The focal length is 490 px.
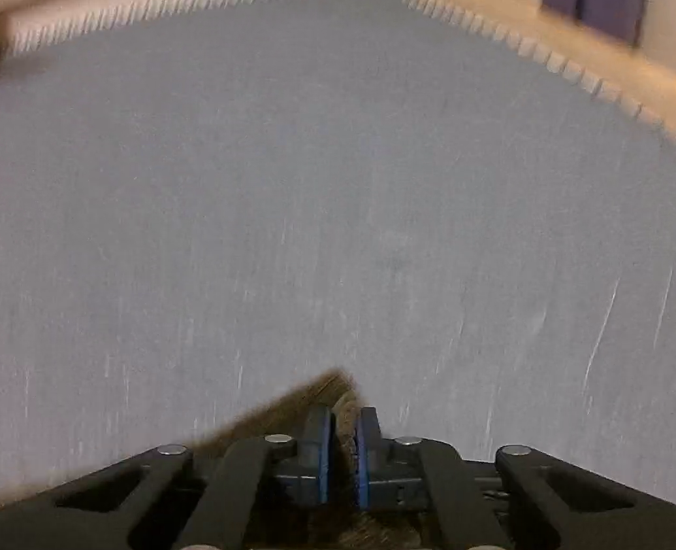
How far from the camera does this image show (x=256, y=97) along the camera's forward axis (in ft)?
1.416

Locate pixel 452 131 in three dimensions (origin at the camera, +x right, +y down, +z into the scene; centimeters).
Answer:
(9.1, -11.6, 37.4)

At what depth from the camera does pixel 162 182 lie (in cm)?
32.0

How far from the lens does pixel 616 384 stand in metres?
0.190

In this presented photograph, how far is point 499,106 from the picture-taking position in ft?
1.379

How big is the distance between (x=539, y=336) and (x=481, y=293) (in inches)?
1.44

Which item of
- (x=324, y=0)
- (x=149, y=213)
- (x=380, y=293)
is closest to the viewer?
(x=380, y=293)

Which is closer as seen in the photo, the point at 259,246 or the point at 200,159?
the point at 259,246

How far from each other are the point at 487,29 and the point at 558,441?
69.3 centimetres

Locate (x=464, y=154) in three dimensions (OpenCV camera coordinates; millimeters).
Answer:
(92, -89, 343)

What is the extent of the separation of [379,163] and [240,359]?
183 millimetres

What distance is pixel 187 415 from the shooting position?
0.183 meters

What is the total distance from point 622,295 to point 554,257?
0.045 metres

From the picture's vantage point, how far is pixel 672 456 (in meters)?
0.159

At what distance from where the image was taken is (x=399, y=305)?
228 millimetres

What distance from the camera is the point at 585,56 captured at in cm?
52.2

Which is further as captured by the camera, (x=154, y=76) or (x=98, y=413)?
(x=154, y=76)

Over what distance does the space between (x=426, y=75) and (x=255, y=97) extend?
181 millimetres

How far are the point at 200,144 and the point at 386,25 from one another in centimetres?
43.0

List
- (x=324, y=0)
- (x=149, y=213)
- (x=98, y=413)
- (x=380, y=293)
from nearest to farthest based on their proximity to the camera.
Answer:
(x=98, y=413)
(x=380, y=293)
(x=149, y=213)
(x=324, y=0)

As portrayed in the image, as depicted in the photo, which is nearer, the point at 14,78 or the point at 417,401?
the point at 417,401

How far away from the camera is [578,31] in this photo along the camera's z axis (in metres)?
0.553

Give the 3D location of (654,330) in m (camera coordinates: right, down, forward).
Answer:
(0.164, 0.027, 0.213)
